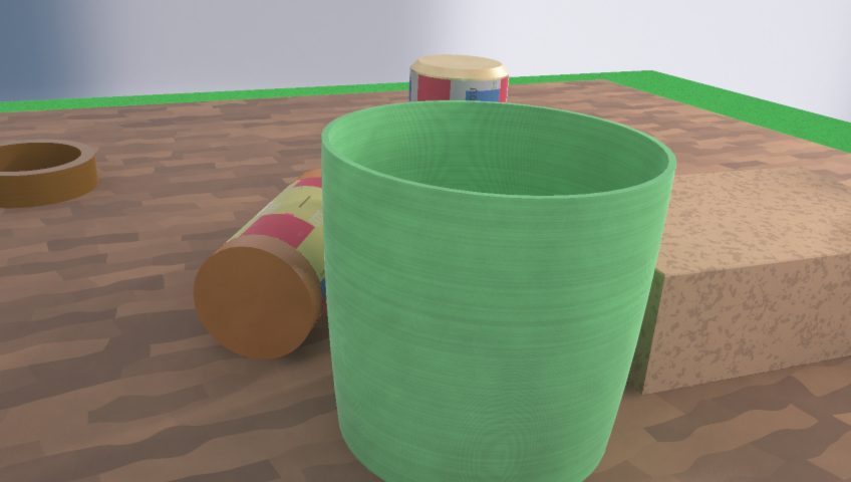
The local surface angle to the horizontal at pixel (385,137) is 90 degrees.
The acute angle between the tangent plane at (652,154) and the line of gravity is 1 degree.
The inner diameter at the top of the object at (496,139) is 5 inches.
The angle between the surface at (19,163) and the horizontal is 90 degrees.
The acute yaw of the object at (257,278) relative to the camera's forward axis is 9 degrees.
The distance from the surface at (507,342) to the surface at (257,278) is 6 inches.
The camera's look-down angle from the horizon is 23 degrees.
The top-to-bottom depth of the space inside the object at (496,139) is 5 inches.
